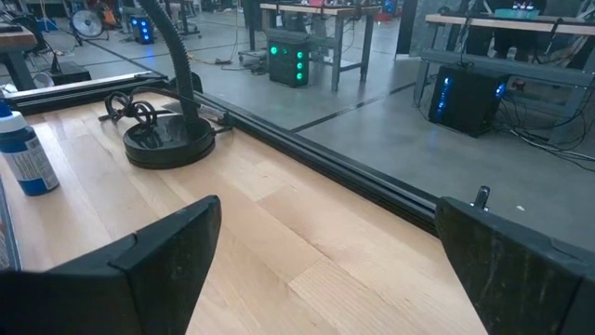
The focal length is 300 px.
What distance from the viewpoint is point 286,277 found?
0.869 ft

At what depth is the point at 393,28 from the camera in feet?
15.126

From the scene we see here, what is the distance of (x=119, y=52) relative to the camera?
4.448 m

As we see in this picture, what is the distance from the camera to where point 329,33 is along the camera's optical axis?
346.5cm

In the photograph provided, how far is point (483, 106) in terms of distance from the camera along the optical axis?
2.210m

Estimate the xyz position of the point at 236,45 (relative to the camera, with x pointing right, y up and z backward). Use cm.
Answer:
(-90.4, 184.2, -448.9)

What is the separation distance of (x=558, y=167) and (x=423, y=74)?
124.9 cm

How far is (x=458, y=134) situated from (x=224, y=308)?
255.4cm

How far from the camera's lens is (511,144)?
2251 mm

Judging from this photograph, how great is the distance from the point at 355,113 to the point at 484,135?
105.8 centimetres

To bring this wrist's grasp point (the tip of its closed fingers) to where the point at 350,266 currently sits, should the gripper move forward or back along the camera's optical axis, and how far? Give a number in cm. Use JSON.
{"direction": "forward", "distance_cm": 16.7}

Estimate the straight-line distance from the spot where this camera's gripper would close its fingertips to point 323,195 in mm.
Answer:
262

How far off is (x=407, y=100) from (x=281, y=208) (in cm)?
304.0

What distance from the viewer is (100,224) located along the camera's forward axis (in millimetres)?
320

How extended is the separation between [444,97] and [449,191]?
100.4cm

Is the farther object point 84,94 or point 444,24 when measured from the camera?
point 444,24

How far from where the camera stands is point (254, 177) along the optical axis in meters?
0.403

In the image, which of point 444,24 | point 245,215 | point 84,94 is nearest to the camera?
point 245,215

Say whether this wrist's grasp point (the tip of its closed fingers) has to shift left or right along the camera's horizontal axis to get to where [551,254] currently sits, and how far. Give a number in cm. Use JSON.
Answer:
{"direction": "right", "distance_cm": 4.4}

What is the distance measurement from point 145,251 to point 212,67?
443.7cm

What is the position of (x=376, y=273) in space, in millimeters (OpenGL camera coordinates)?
(71, -94, -271)

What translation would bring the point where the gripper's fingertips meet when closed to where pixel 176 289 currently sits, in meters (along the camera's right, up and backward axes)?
(-0.044, -0.015, 0.027)

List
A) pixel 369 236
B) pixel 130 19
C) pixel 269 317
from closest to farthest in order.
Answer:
pixel 269 317 → pixel 369 236 → pixel 130 19

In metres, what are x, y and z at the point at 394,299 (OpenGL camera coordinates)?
(0.080, -0.108, -0.247)

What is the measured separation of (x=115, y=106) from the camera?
0.631 meters

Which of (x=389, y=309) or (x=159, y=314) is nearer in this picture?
(x=159, y=314)
